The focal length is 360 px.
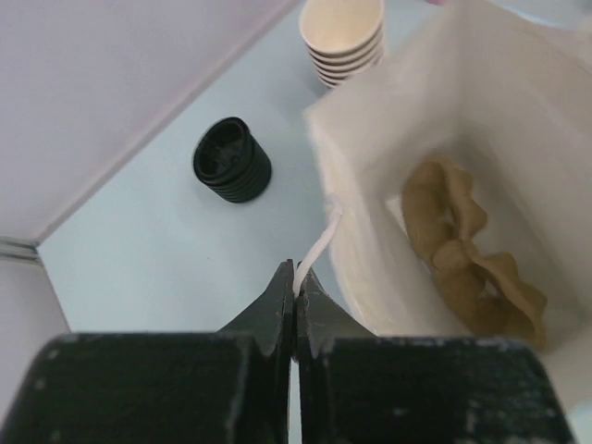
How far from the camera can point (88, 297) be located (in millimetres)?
572

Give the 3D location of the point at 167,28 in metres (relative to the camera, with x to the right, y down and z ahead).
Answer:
(-0.190, -0.284, 0.517)

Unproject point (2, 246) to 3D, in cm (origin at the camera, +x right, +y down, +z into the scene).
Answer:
(-49.9, 3.6, 60.2)

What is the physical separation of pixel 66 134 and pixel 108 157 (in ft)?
0.272

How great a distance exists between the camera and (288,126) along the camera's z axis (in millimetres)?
535

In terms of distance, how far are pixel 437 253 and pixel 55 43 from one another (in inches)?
20.30

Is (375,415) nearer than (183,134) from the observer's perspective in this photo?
Yes

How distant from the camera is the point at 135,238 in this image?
22.50 inches

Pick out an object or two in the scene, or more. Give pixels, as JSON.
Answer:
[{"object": "paper bag", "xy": [481, 103]}]

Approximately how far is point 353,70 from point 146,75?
0.339 metres

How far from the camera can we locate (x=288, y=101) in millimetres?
546

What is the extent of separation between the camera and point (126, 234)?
0.580 metres

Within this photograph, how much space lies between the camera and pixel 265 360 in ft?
0.146

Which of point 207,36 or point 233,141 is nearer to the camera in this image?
point 233,141

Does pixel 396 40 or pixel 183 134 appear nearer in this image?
pixel 396 40

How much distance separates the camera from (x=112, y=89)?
53.6cm

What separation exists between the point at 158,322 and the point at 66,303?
187 millimetres

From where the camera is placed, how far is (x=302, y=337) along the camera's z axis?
0.075 metres
